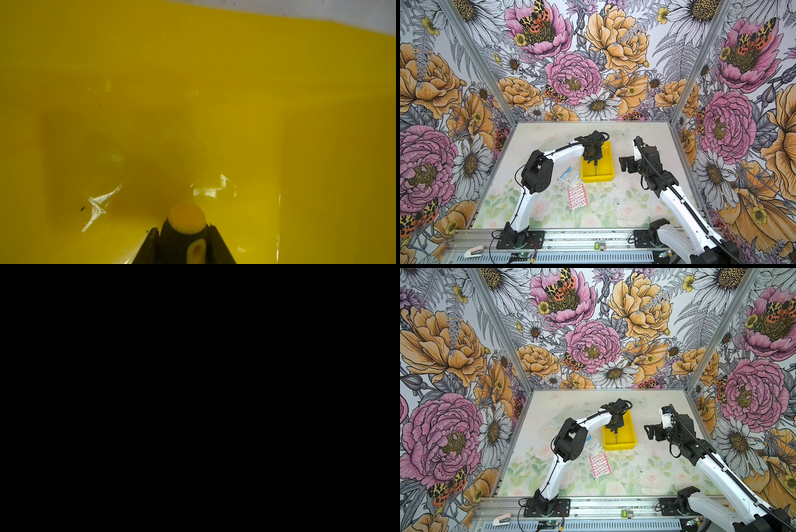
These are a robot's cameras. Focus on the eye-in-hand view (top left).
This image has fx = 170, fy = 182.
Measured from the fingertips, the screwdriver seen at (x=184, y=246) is 2.3 centimeters away.
